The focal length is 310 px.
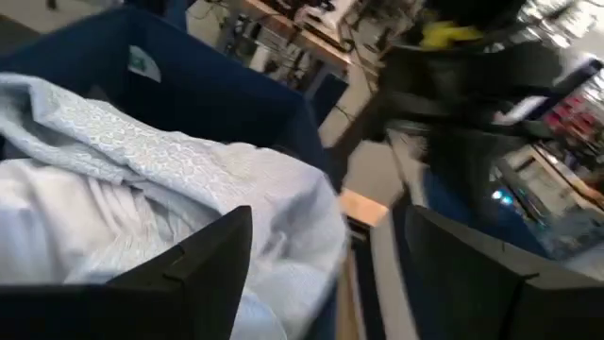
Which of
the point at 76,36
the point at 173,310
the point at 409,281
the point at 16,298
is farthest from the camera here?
the point at 409,281

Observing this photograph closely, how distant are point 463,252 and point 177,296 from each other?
0.066 meters

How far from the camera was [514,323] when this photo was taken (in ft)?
0.199

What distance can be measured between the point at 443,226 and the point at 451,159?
18.4 cm

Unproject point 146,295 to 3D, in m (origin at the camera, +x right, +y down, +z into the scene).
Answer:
(-0.024, 0.019, 0.047)

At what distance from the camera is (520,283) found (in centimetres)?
5.9

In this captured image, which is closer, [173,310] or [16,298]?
[16,298]

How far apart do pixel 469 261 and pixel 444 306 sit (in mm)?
19

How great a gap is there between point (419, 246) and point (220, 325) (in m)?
0.063

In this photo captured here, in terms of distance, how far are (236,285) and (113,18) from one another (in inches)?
14.53

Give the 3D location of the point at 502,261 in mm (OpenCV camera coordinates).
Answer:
(44, 20, 66)

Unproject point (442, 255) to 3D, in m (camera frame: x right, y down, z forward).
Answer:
(0.039, 0.023, 0.084)

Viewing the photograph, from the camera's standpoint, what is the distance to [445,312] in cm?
8.3

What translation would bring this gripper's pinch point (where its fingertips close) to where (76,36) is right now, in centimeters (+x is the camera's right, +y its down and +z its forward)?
(-22.1, -14.5, 17.6)

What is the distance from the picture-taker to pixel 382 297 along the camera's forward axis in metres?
0.519

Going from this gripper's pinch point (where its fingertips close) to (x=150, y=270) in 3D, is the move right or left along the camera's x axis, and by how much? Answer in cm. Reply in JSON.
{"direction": "left", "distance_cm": 4.1}

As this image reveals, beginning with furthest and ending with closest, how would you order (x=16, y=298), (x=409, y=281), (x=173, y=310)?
(x=409, y=281) → (x=173, y=310) → (x=16, y=298)

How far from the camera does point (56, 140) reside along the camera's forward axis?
215 millimetres

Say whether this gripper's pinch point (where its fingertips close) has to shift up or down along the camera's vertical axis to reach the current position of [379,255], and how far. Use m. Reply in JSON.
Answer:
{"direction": "down", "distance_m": 0.141}

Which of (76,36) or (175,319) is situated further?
(76,36)

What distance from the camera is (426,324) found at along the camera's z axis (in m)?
0.405

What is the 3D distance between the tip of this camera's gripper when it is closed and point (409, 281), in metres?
0.418

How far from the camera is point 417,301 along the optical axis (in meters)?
0.435

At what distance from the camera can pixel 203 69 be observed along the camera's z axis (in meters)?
0.417

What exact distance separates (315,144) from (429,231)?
0.284 metres

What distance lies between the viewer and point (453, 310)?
80 mm

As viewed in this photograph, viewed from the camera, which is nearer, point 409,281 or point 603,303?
point 603,303
